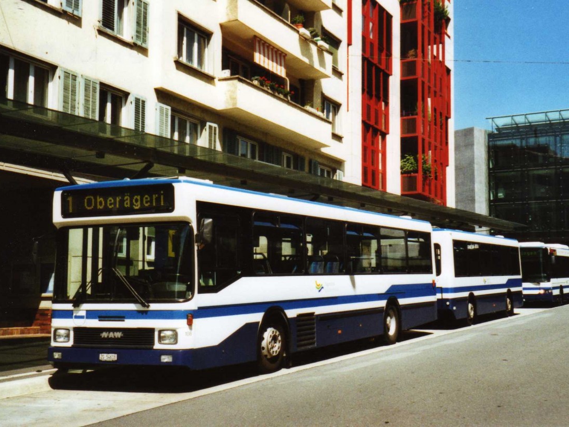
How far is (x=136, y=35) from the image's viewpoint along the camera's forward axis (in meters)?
19.4

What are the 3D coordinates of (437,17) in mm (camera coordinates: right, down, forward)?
(8873, -11356, 43135)

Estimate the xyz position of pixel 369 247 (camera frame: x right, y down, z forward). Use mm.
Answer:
(1714, 683, 14980)

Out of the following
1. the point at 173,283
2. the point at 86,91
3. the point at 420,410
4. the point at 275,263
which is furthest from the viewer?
the point at 86,91

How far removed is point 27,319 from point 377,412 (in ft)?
39.6

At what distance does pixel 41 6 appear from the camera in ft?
54.2

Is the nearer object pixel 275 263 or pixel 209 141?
pixel 275 263

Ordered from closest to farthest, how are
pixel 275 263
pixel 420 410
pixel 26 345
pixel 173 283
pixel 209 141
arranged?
1. pixel 420 410
2. pixel 173 283
3. pixel 275 263
4. pixel 26 345
5. pixel 209 141

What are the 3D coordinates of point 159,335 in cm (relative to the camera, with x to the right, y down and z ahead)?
(-156, 153, 930)

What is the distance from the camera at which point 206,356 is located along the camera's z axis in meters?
9.59

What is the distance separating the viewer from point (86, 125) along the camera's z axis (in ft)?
41.6

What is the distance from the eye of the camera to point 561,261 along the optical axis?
35655 mm

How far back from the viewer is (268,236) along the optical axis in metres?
11.4

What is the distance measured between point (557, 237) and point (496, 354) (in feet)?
174

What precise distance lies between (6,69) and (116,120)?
3.64 metres

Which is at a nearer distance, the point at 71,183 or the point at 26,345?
the point at 71,183

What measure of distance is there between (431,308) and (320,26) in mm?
15429

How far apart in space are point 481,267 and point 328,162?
9.86 metres

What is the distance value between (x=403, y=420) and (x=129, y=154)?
342 inches

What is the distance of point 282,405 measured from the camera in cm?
823

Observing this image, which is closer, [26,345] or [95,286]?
[95,286]

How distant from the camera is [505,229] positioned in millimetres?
40845

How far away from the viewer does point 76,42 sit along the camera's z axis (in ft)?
57.7
